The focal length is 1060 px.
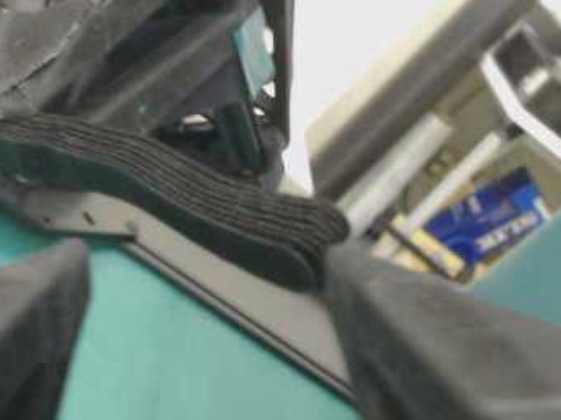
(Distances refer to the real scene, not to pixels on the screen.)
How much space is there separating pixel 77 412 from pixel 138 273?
0.561 ft

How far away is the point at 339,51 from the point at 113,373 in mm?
2249

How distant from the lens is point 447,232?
2.72 meters

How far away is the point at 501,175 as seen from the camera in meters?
2.64

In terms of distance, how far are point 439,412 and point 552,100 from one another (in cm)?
244.8

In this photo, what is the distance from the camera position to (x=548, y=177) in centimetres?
260.0

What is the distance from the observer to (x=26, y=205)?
67.4 centimetres

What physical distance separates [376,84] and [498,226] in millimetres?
487

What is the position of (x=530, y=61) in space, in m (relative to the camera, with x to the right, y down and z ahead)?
(0.586, -0.349, 2.533)

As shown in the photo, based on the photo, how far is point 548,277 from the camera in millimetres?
823

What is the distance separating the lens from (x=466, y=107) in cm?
285.0

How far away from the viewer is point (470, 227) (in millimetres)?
2693

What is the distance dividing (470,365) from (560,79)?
2.43 metres

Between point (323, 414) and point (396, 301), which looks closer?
point (396, 301)

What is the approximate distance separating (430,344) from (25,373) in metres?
0.05

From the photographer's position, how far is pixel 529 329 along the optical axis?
0.11 m

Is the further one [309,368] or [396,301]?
[309,368]

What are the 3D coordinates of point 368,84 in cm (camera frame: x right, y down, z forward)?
(23.1, -33.1, 281.6)

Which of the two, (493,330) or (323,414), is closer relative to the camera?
(493,330)

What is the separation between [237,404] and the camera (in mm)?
689

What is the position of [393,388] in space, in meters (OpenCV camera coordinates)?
(0.013, 0.021, 0.125)
